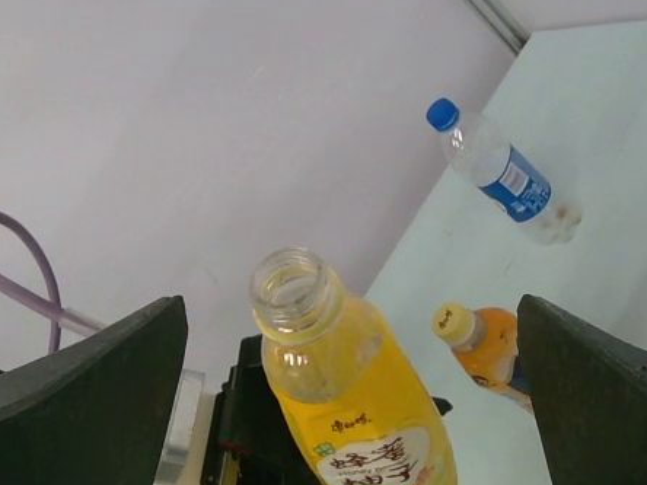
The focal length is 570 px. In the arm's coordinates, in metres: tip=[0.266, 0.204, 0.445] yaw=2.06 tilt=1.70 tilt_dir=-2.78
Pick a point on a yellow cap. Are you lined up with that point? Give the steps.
Yellow cap: at (453, 321)
Where the gripper would land if lowered straight down: below the picture
Error right in the picture ≈ -0.099 m
Error up in the picture ≈ 0.186 m
Picture right, in the arm's axes = (cos(yaw), sin(yaw)) = (cos(2.06), sin(2.06)) = (-0.470, 0.883)
Picture up, in the arm's axes = (-sin(yaw), cos(yaw)) = (-0.883, -0.470)
Move = error right × picture right + error up × picture up = -0.099 × (-0.470, 0.883) + 0.186 × (-0.883, -0.470) = (-0.118, -0.175) m
New position = tip + move = (0.266, 0.204) + (-0.118, -0.175) = (0.148, 0.029) m
Distance to move = √((-0.118)² + (-0.175)²) = 0.211 m
Lined up (within 0.02 m)? 0.211 ≥ 0.02, so no
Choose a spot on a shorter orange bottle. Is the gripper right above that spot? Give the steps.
Shorter orange bottle: at (480, 335)
Where the gripper would land if lowered straight down: below the picture
Error right in the picture ≈ -0.094 m
Error up in the picture ≈ 0.181 m
Picture right, in the arm's axes = (cos(yaw), sin(yaw)) = (cos(2.06), sin(2.06)) = (-0.470, 0.883)
Picture up, in the arm's axes = (-sin(yaw), cos(yaw)) = (-0.883, -0.470)
Move = error right × picture right + error up × picture up = -0.094 × (-0.470, 0.883) + 0.181 × (-0.883, -0.470) = (-0.116, -0.168) m
New position = tip + move = (0.266, 0.204) + (-0.116, -0.168) = (0.150, 0.036) m
Distance to move = √((-0.116)² + (-0.168)²) = 0.204 m
Lined up (within 0.02 m)? 0.204 ≥ 0.02, so no
